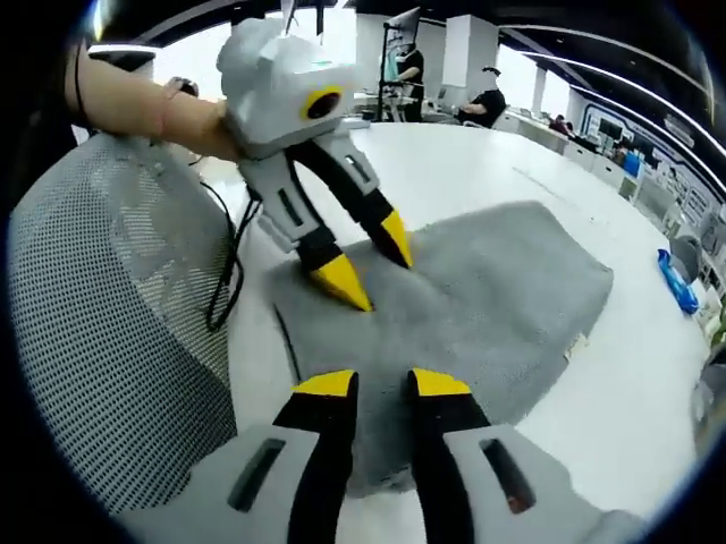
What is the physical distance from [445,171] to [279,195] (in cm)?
33.8

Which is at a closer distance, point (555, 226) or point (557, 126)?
point (555, 226)

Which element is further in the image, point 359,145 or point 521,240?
point 359,145

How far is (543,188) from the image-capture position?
1.316 ft

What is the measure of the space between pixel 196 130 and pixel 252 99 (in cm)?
10.0

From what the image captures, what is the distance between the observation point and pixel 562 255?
224 mm

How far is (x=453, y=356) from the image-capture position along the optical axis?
5.76 inches

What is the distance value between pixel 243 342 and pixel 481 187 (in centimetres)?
39.0

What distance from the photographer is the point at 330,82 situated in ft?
0.318

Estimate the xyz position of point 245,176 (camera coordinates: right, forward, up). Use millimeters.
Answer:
(-85, 131, 57)

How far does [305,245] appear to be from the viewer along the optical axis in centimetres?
15.1

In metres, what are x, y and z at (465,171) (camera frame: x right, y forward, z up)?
(0.167, 0.406, 0.174)

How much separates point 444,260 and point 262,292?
16.4cm

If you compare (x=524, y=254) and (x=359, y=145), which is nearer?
(x=524, y=254)

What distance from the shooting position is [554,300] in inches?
6.91

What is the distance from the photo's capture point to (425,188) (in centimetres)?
33.7

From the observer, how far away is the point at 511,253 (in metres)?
0.220

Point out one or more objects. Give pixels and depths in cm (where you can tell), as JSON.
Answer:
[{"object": "towel", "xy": [488, 299], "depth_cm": 17.9}, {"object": "table", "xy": [636, 397]}]
